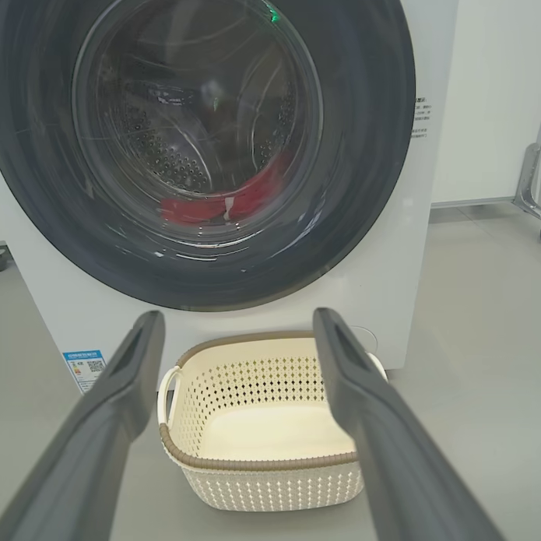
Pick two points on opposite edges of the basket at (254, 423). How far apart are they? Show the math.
Physical size ≈ 23.1 cm
Edge pixels: (237, 337), (272, 510)
Size in the image = √((272 − 237)² + (510 − 337)²) = 177 px
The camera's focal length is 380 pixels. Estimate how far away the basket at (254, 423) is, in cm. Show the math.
Distance from the camera = focal length × physical size / size in the image = 380 × 23.1 / 177 = 49.6 cm
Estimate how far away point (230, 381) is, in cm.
60.4
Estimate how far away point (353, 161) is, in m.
0.43
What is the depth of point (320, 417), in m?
0.58
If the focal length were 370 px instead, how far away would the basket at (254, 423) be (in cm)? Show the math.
Distance from the camera = focal length × physical size / size in the image = 370 × 23.1 / 177 = 48.3 cm
